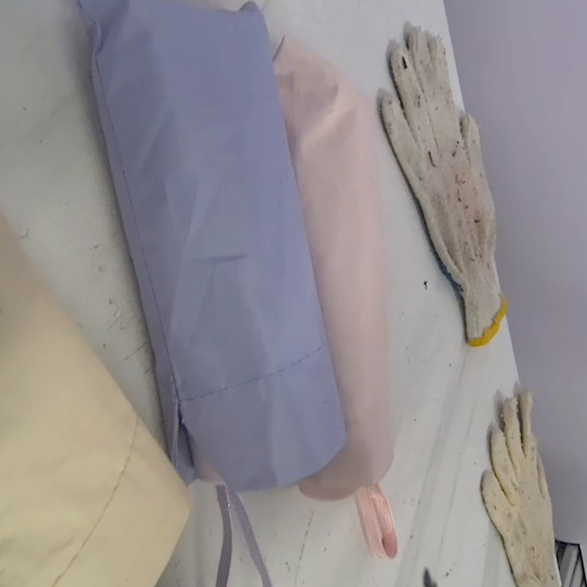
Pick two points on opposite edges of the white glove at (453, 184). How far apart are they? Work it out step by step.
Real size: about 22.7 cm
Opposite edges: (397, 42), (504, 314)
Size in pixels = sqrt((504 - 397)^2 + (314 - 42)^2) = 292 px
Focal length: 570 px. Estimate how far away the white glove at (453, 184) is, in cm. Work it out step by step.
Depth = focal length * real size / size in pixels = 570 * 22.7 / 292 = 44.3 cm
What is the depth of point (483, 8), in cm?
50.7
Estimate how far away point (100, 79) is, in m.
0.184
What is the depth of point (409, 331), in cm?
37.6
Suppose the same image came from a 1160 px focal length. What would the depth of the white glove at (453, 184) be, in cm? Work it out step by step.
Depth = focal length * real size / size in pixels = 1160 * 22.7 / 292 = 90.2 cm
